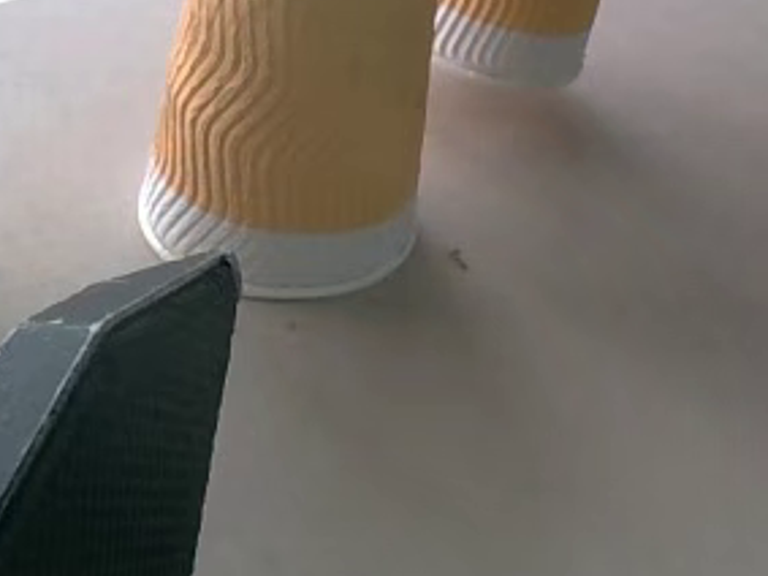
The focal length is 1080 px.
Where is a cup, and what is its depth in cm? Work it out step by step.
Location: (286, 156)
Opposite edges: (171, 59), (425, 117)
Size in the image = √((425 − 171)² + (117 − 59)²) = 261 px
Real size ≈ 6.0 cm
Depth = focal length × real size ÷ size in the image = 1080 × 6.0 ÷ 261 = 24.8 cm
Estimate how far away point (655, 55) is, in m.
0.41
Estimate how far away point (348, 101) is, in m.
0.24
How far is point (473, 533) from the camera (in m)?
0.21
